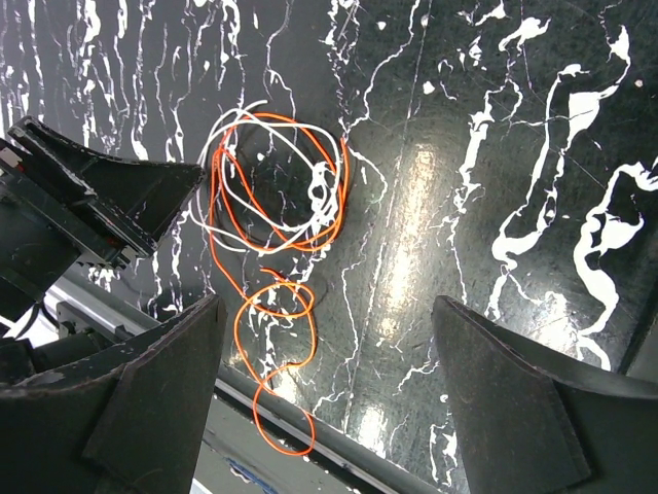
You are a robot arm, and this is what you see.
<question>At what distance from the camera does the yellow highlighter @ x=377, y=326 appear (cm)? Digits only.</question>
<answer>no yellow highlighter in this image</answer>
